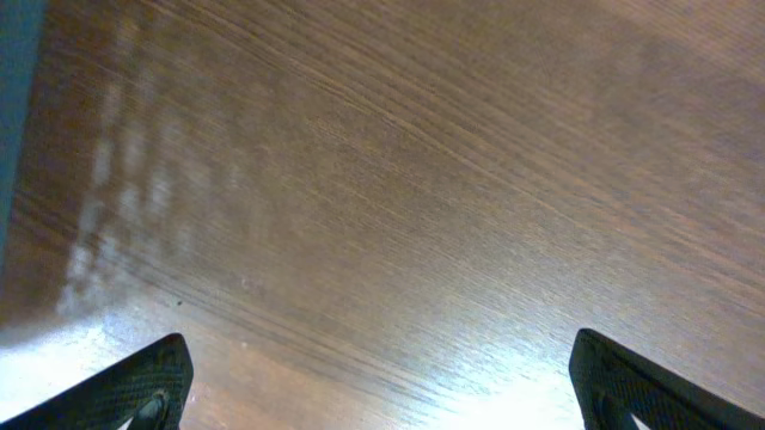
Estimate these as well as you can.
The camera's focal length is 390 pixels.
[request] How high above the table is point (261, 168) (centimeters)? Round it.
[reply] Its height is 0cm.
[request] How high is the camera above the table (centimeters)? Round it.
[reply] It's 23cm up.
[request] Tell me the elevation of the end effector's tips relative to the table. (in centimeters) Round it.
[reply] I'd estimate 14cm.
